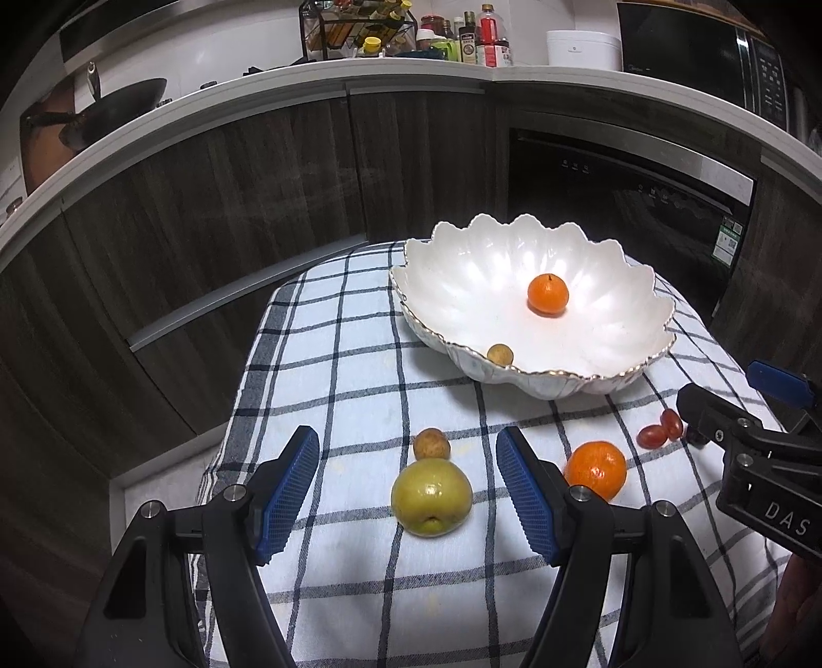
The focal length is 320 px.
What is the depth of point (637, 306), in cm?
27.2
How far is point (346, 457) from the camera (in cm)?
22.2
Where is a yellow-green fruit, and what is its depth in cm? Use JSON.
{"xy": [432, 495], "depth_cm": 15.6}
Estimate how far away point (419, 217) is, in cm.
70.6
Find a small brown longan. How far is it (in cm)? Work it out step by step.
Position in the image: (429, 444)
Edges: (413, 443), (449, 443)
Apparent size = 449 - 413 = 36 px
Actual size: about 2.4 cm
Depth = focal length * actual size / apparent size = 320 * 2.4 / 36 = 21.3 cm
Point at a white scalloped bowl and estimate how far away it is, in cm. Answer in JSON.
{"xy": [461, 286], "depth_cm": 36.0}
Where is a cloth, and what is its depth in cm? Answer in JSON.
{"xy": [358, 592], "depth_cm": 14.7}
